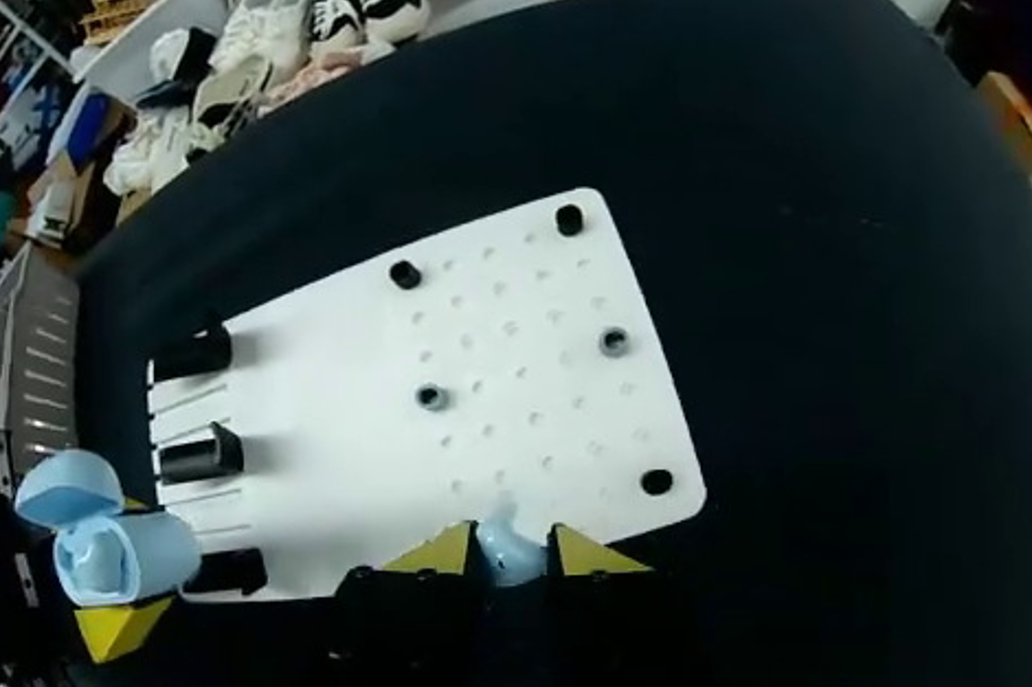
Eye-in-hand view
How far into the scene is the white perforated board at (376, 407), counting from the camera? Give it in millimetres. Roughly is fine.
205
